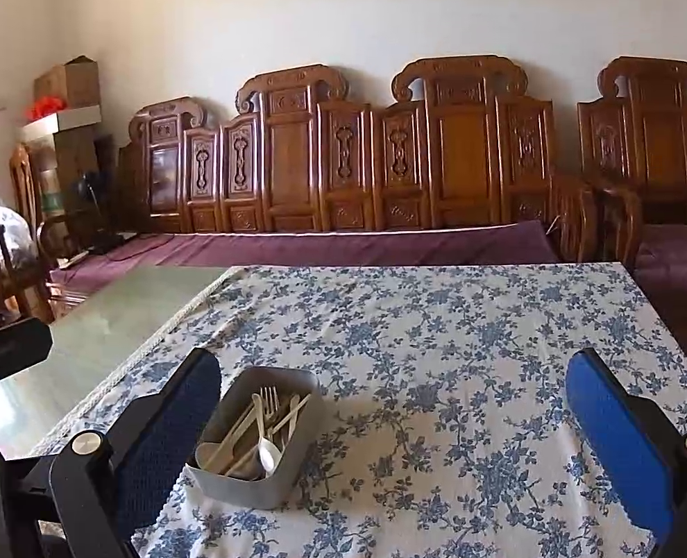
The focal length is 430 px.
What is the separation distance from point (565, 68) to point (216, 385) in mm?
1686

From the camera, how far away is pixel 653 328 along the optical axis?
600 millimetres

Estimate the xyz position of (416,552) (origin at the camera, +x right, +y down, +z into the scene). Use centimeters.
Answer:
(6.3, 27.6, 36.0)

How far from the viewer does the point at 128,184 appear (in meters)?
2.04

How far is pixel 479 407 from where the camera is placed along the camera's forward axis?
54.3cm

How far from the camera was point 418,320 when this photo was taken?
775mm

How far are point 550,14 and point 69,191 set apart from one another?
7.634 feet

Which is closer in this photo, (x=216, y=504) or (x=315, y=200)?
(x=216, y=504)

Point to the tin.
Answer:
(257,482)

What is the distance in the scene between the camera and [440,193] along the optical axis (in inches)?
60.97

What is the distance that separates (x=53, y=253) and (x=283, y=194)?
1.16 meters

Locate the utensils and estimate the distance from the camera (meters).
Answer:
(257, 434), 0.535 meters

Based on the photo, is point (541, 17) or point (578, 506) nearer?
point (578, 506)

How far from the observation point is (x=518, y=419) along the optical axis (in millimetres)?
506

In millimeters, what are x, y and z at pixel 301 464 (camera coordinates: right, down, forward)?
(-56, 230, 493)

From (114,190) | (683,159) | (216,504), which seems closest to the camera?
(216,504)

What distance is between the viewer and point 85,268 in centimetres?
160.5

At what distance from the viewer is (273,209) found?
5.851 ft

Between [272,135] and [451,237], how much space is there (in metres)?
0.87
